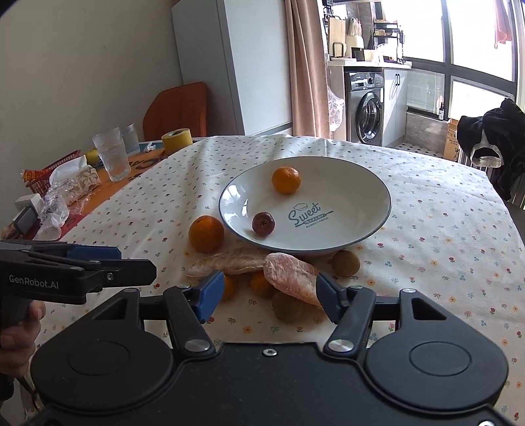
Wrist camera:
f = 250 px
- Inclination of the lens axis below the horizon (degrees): 35°
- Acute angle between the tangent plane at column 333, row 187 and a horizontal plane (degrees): 28°
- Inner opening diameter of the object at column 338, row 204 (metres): 0.199 m
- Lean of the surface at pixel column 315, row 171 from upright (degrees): 53°
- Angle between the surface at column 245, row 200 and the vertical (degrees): 48°
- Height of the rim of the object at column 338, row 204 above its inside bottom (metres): 0.033 m
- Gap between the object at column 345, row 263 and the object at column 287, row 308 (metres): 0.052 m
